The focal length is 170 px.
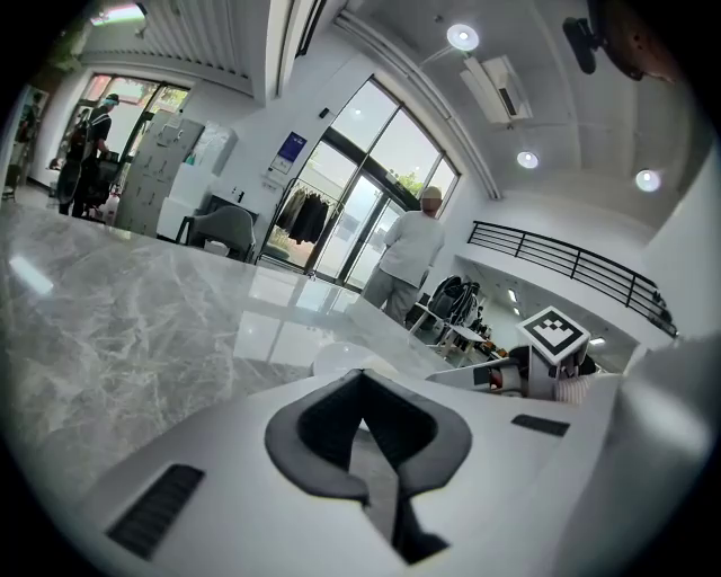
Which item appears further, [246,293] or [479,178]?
[479,178]

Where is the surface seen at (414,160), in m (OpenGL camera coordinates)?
(1.240, 2.901, -3.260)

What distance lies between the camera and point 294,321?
0.990ft

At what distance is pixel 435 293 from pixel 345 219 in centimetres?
244.8

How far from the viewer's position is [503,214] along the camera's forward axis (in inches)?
146.70

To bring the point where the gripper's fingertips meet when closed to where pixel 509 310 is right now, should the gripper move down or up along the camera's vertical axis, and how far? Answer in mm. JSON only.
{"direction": "down", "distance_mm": 798}

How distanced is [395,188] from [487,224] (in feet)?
9.65

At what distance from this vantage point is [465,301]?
4.420 ft

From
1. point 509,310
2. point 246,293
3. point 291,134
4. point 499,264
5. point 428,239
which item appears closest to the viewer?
point 246,293

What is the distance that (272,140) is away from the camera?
1932 mm

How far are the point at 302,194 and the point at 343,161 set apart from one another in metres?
1.12

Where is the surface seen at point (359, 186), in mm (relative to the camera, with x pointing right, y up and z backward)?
(9, 1997, -3068)

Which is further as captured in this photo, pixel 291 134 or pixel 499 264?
pixel 499 264

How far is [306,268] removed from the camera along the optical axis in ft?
10.80

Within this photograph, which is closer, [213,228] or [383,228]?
[213,228]

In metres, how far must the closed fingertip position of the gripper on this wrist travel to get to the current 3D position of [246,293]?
0.30

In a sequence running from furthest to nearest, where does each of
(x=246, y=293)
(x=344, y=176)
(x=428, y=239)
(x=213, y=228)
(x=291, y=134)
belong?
(x=344, y=176)
(x=291, y=134)
(x=428, y=239)
(x=213, y=228)
(x=246, y=293)

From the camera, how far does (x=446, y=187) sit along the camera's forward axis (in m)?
3.92

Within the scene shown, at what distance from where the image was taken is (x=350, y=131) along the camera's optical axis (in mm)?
2511

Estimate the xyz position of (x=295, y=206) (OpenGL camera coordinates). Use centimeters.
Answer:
(-96.5, 123.1, -235.9)

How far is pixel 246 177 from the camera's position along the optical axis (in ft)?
6.60

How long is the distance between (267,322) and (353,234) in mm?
3384

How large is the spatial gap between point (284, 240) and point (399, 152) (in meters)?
3.02

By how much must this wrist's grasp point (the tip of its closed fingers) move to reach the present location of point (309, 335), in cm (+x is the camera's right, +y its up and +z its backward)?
(-9.6, -3.0, -17.6)

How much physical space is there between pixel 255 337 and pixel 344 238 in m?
3.35

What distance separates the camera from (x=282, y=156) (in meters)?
2.10

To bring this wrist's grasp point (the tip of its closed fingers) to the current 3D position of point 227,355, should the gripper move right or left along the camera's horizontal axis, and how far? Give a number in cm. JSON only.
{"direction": "left", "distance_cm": 15.8}
